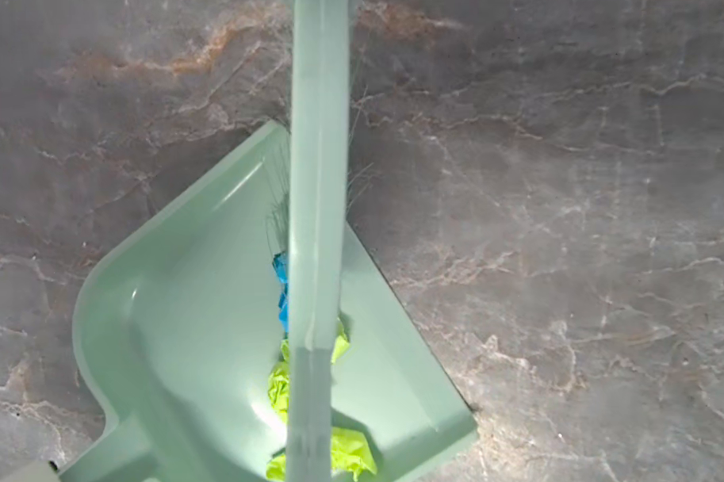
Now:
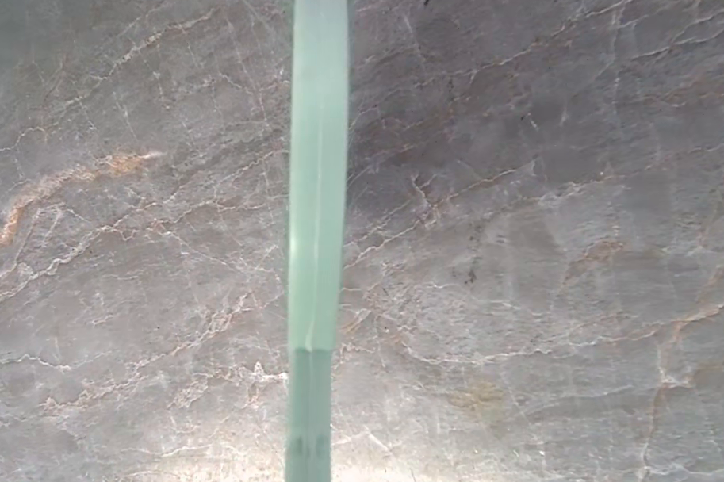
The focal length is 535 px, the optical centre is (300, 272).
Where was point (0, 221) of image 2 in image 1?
[200, 39]
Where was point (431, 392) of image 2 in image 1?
[707, 447]
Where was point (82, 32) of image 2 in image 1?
out of view
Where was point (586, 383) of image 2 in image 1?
out of view
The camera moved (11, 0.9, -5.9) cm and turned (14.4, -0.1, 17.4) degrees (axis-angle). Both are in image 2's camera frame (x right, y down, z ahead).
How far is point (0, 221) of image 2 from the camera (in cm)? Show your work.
In image 1: (200, 39)
Lens distortion: small, but non-square pixels can throw off triangulation
Depth by eye ≈ 30.1 cm
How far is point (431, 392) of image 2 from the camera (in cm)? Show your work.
In image 1: (707, 447)
Lens distortion: small, but non-square pixels can throw off triangulation
Depth by eye ≈ 24.1 cm
